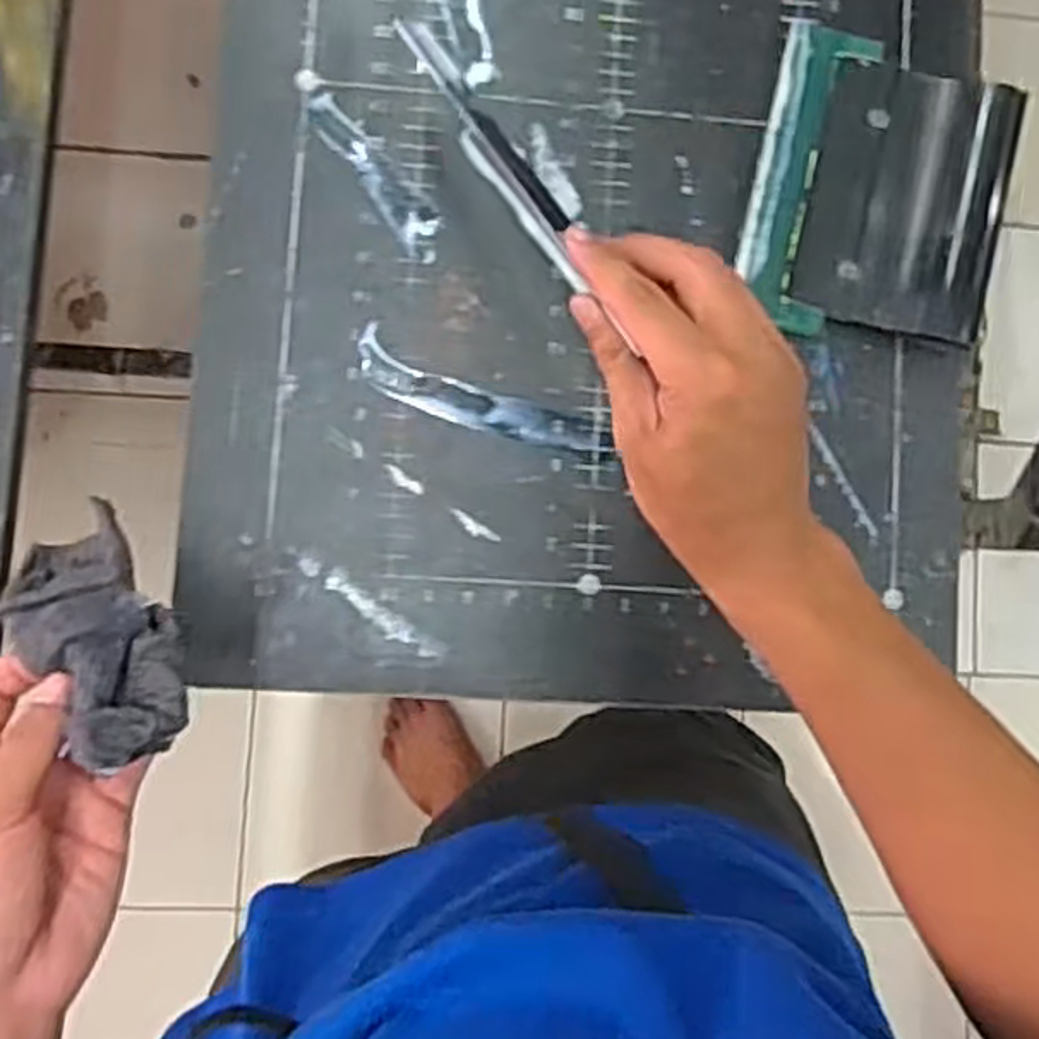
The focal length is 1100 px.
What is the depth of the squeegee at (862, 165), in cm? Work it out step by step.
Opposite edges: (874, 43), (809, 336)
Physical size ≈ 15.8 cm
Size in the image = sqrt((874 - 809)^2 + (336 - 43)^2) = 300 px
Depth = focal length * physical size / size in the image = 1100 * 15.8 / 300 = 57.9 cm
